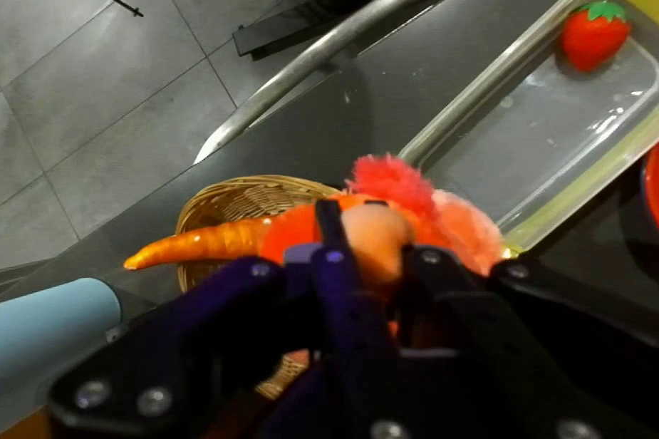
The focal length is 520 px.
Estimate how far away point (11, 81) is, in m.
1.61
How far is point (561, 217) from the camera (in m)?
0.38
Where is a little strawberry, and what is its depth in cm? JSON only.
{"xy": [595, 35], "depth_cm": 38.0}
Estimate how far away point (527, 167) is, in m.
0.42
